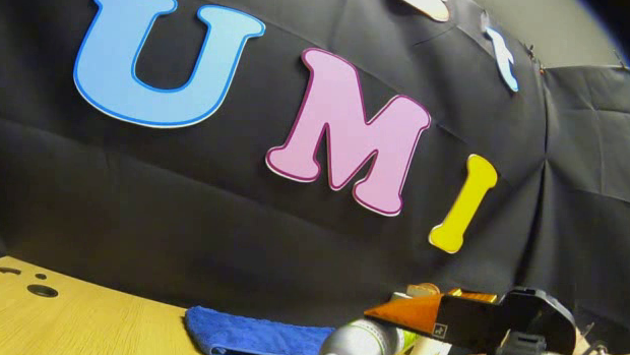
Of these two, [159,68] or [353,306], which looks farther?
[353,306]

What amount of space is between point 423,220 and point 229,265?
20.10 inches

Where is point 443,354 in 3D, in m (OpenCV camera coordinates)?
(0.364, 0.440, 0.652)

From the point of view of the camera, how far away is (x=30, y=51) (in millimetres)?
403

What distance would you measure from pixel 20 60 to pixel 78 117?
19.2 centimetres

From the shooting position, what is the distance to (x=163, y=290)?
1.869 feet

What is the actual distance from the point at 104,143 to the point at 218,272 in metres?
0.37

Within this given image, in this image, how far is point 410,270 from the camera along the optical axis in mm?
821

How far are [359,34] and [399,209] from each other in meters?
0.48

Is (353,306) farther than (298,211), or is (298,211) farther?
(353,306)

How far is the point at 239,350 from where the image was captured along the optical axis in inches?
15.68

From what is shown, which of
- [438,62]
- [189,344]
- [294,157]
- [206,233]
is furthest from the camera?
[438,62]

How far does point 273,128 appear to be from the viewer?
64.4cm

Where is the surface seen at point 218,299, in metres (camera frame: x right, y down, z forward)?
(-0.190, 0.287, 0.618)

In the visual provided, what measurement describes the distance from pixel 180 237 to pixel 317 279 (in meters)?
0.32

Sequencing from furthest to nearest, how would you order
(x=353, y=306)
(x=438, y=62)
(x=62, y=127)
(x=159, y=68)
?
(x=438, y=62) > (x=353, y=306) > (x=159, y=68) > (x=62, y=127)

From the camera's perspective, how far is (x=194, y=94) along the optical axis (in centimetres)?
56.8

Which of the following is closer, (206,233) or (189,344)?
(189,344)

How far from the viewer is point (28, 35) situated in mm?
395

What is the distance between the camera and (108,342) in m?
0.29

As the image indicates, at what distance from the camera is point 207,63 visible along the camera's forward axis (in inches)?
22.73

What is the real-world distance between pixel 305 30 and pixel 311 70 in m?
0.12

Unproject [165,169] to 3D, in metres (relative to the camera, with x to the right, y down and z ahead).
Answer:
(-0.270, -0.022, 0.558)
